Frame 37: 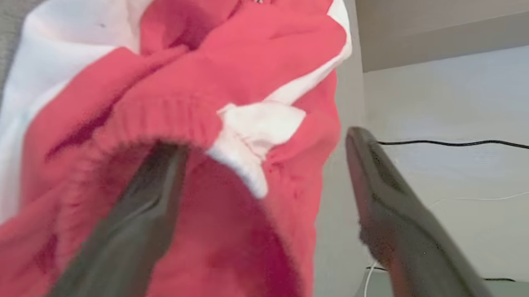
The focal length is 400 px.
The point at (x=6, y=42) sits 0.127 metres from the camera.
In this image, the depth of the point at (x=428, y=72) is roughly 0.950 metres.
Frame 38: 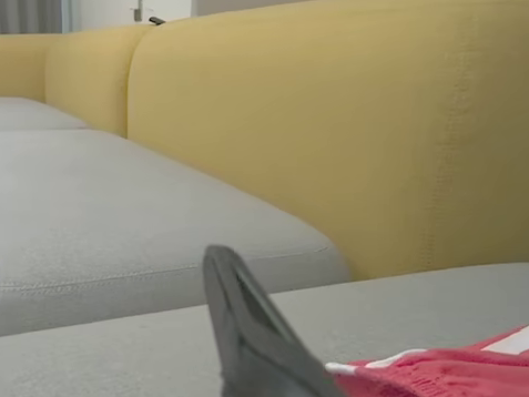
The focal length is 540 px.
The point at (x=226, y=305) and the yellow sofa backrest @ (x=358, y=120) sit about 0.801 metres from each other.
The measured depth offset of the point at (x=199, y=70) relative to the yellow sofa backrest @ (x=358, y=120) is 0.404 metres.
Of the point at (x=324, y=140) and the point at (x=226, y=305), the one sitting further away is the point at (x=324, y=140).
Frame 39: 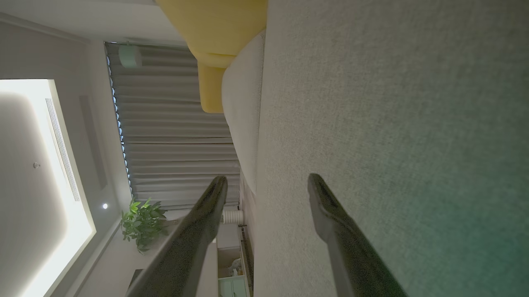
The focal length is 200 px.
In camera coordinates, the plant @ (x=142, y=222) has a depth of 3.212 metres.
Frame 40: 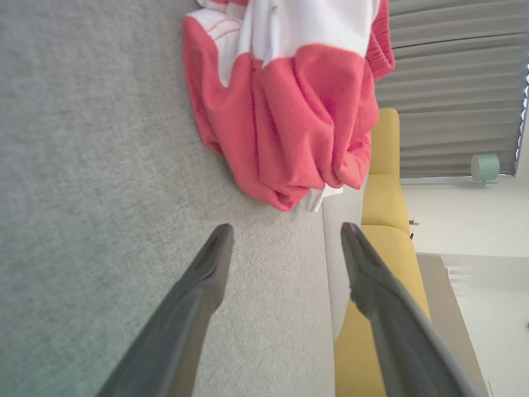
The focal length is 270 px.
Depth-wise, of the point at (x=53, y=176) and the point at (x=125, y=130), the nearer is the point at (x=53, y=176).
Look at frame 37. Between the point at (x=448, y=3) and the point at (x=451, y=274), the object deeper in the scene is the point at (x=448, y=3).
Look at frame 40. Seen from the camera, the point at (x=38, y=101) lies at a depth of 0.096 metres.
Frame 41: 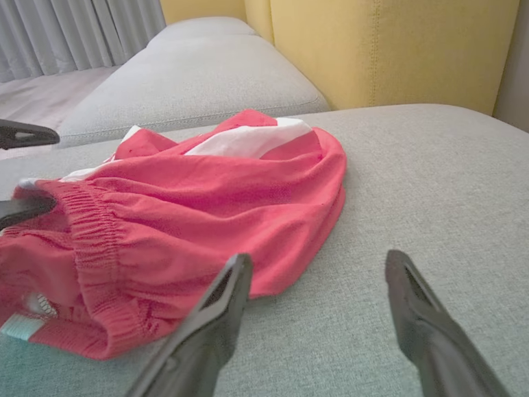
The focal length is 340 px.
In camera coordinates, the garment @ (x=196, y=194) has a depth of 0.215 metres.
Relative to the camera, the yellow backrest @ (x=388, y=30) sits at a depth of 0.588 metres.
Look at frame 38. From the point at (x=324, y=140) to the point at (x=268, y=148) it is 0.152 metres.
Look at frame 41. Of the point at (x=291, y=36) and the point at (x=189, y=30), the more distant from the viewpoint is the point at (x=189, y=30).
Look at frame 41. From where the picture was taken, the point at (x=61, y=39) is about 3.489 metres away.
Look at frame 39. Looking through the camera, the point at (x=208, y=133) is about 3.820 metres away.
